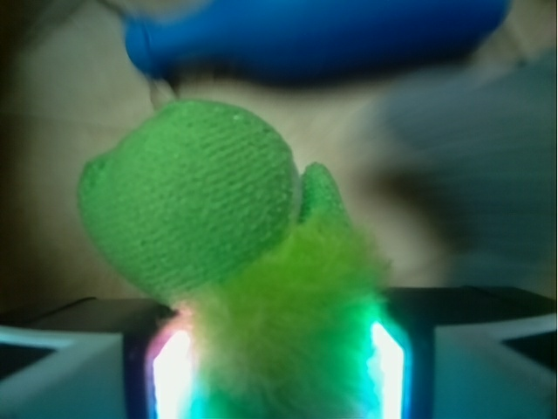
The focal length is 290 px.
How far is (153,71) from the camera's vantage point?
0.108 m

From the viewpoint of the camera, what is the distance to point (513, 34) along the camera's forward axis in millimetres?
97

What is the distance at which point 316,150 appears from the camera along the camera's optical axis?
0.107 meters

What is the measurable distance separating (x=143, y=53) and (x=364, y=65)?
8.3 centimetres

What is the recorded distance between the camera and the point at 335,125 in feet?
0.352

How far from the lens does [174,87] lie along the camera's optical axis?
0.380 feet

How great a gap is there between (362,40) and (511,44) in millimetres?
60

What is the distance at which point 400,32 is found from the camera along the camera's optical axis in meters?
0.097

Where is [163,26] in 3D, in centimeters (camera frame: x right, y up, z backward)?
(-3.7, 6.7, -9.9)

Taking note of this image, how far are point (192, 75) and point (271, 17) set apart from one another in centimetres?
3.8

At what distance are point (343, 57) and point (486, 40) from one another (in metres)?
0.056

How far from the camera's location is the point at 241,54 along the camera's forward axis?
10.3cm

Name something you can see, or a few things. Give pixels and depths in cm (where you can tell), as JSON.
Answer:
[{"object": "blue bottle", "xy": [323, 39], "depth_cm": 9.8}, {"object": "green animal", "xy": [235, 262]}]

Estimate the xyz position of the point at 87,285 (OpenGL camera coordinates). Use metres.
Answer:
(-0.070, -0.028, -0.110)

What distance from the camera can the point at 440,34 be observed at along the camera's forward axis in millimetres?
97
